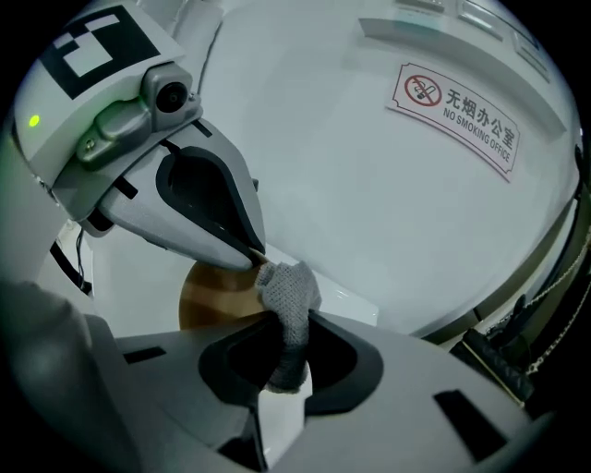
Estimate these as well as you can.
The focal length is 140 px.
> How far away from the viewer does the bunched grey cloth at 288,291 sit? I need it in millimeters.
93
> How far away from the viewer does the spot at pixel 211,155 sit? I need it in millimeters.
78
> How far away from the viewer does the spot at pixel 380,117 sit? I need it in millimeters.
170
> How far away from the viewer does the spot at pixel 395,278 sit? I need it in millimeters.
245
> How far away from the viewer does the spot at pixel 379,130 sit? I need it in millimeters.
180
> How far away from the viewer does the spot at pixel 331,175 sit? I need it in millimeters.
253
